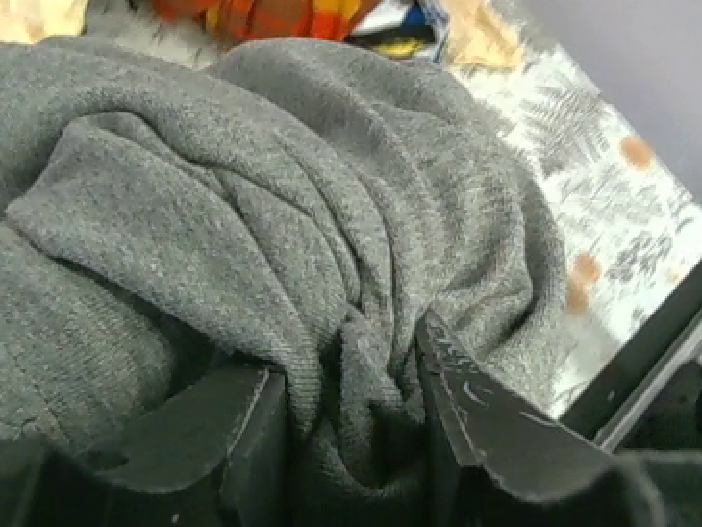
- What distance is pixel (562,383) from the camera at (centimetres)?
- Close to 61.2 cm.
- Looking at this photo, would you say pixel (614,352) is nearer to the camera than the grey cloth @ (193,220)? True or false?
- false
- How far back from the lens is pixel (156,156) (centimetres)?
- Roughly 11.6 cm.
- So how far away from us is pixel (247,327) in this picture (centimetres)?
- Looks like 11.0 cm.
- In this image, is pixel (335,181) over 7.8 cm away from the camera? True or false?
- true
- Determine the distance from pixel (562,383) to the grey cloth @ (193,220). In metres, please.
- My estimate is 0.546 m.
